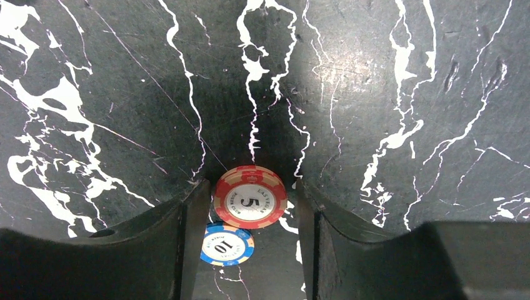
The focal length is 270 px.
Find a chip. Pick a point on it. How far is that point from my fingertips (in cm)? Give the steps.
Where the fingertips would meet: at (251, 184), depth: about 14.9 cm
Chip: at (250, 194), depth: about 14.2 cm
Ahead = object depth - fingertip depth = 14.2 - 14.9 = -0.7 cm
Right of the fingertips: about 0.0 cm
Down from the fingertips: about 0.4 cm
Straight-line distance = sqrt(ahead^2 + right^2 + down^2) = sqrt((-0.7)^2 + 0.0^2 + 0.4^2) = 0.8 cm
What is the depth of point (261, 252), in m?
0.18
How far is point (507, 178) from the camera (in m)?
0.16
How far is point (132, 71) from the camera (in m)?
0.12
